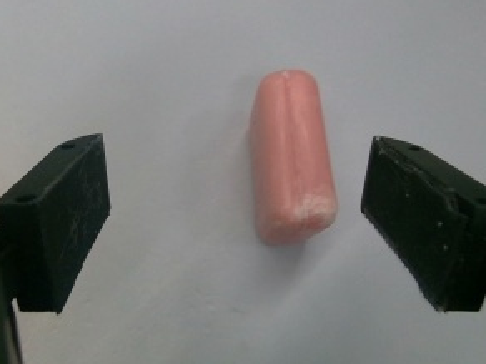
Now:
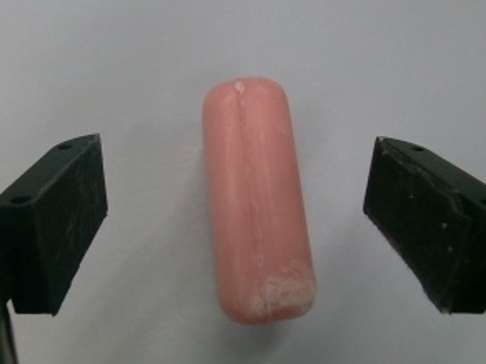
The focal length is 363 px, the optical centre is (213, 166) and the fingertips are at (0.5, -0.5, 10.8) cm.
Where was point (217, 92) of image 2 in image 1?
[269, 79]
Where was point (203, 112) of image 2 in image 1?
[259, 94]
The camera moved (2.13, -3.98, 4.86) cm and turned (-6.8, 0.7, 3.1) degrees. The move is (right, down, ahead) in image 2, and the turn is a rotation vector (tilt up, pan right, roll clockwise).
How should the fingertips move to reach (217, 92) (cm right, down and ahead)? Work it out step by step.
In image 1: (269, 79)
Lens distortion: small
Without the rotation = (269, 79) rotated by (6.8, -0.7, -3.1) degrees = (260, 29)
Parallax in y = 29 − 92 = -63 px
Pixels from centre = 29 − 166 = -137 px
Depth = (focal length × move down − pixels from centre × move ahead) ÷ parallax = (363 × (-3.98) − (-137) × 4.86) ÷ (-63) = (-1444.74 − (-665.82)) ÷ (-63) = -778.92 ÷ (-63) = 12.4 cm
Right of the camera = (x − centre x) × depth ÷ focal length = (217 − 213) × 12.4 ÷ 363 = 0.1 cm
Down from the camera = (y − centre y) × depth ÷ focal length = (92 − 166) × 12.4 ÷ 363 = -2.5 cm
Offset = (right, down, depth) − fingertips = (0.1, -2.5, 12.4) − (0.5, -0.5, 10.8) = (-0.4, -2.0, 1.6) cm
Would the fingertips close on that exact spot? no
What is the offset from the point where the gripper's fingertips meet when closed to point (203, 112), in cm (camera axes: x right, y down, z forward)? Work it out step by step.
In image 1: (259, 94)
Lens distortion: small
Without the rotation = (259, 94) rotated by (6.8, -0.7, -3.1) degrees = (251, 46)
Parallax in y = 46 − 112 = -66 px
Pixels from centre = 46 − 166 = -120 px
Depth = (focal length × move down − pixels from centre × move ahead) ÷ parallax = (363 × (-3.98) − (-120) × 4.86) ÷ (-66) = (-1444.74 − (-583.2)) ÷ (-66) = -861.54 ÷ (-66) = 13.1 cm
Right of the camera = (x − centre x) × depth ÷ focal length = (203 − 213) × 13.1 ÷ 363 = -0.4 cm
Down from the camera = (y − centre y) × depth ÷ focal length = (112 − 166) × 13.1 ÷ 363 = -1.9 cm
Offset = (right, down, depth) − fingertips = (-0.4, -1.9, 13.1) − (0.5, -0.5, 10.8) = (-0.9, -1.4, 2.3) cm
Would the fingertips close on that exact spot? no
